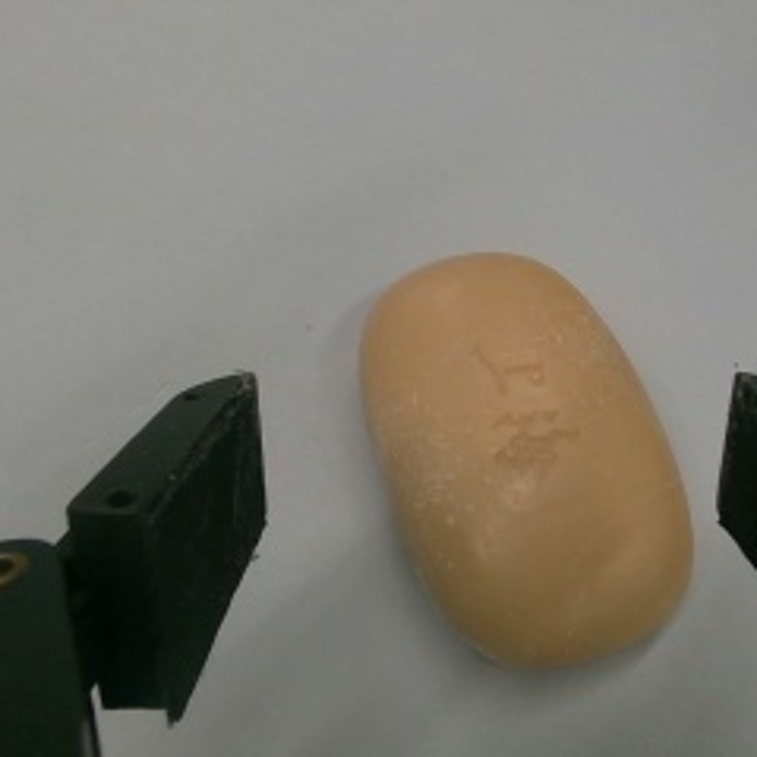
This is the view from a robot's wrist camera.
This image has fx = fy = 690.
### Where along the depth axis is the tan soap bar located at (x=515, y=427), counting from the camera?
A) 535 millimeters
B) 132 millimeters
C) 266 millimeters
B

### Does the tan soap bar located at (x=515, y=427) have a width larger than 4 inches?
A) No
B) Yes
A

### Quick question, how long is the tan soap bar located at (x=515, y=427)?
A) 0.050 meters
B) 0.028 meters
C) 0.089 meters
C

